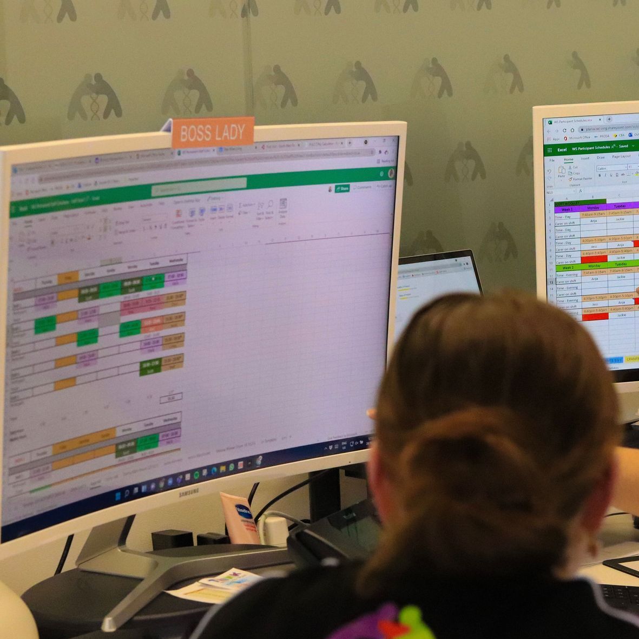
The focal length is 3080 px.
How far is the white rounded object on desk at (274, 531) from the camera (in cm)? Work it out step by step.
Edge pixels: (275, 516), (275, 546)
Physical span ≈ 4.1 cm
Apparent span = 546 − 516 = 30 px
Distance = focal length × physical span ÷ apparent span = 3080 × 4.1 ÷ 30 = 420.9 cm
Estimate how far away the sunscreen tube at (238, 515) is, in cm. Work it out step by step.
Edge pixels: (228, 493), (246, 544)
Physical span ≈ 7.1 cm
Apparent span = √((246 − 228)² + (544 − 493)²) = 54 px
Distance = focal length × physical span ÷ apparent span = 3080 × 7.1 ÷ 54 = 405.0 cm
